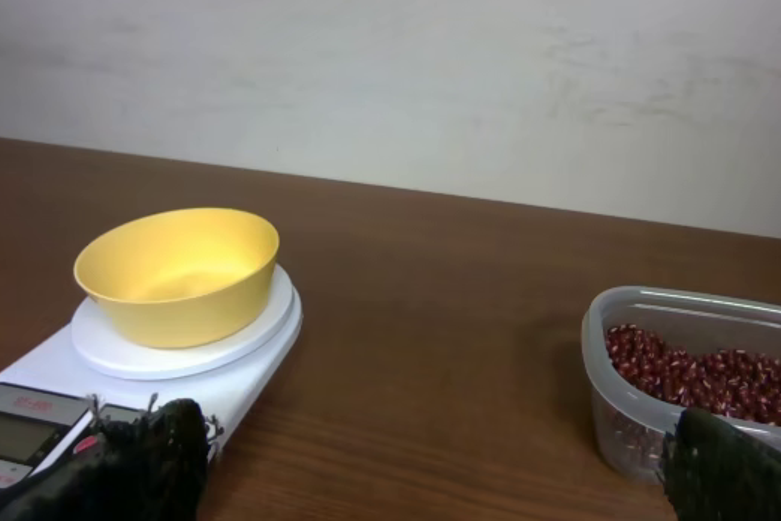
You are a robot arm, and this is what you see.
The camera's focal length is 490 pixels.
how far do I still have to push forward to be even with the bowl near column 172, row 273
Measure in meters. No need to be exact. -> 0.25
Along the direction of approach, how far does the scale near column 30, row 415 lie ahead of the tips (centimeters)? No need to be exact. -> 14
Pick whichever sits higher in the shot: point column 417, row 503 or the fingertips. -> the fingertips
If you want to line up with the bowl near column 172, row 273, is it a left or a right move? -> left
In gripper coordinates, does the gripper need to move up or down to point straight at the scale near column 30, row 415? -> down
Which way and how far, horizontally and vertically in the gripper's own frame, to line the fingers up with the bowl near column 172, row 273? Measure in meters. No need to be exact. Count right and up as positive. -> (-0.20, -0.09)
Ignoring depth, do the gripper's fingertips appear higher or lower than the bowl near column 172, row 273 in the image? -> lower
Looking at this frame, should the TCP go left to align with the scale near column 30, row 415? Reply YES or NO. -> YES
